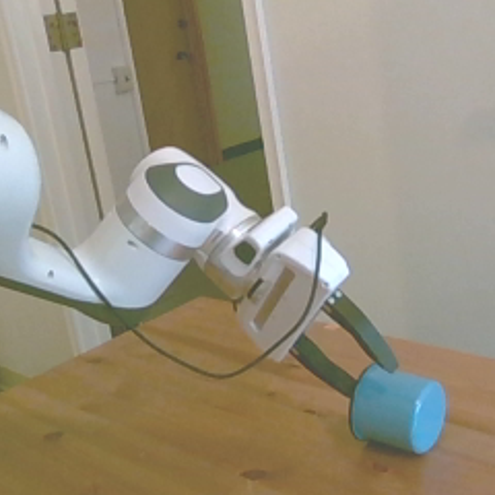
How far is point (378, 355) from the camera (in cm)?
83.6
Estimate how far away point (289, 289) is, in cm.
85.5
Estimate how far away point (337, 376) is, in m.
0.909
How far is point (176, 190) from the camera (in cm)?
79.2
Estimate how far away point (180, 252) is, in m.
0.809
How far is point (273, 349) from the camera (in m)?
0.942
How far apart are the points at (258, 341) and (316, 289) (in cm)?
16.3
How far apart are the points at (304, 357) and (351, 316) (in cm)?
11.3
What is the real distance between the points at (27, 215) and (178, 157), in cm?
26.5
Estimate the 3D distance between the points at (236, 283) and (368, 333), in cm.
15.0
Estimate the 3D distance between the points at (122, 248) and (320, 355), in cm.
25.9
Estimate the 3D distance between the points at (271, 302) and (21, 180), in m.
0.344
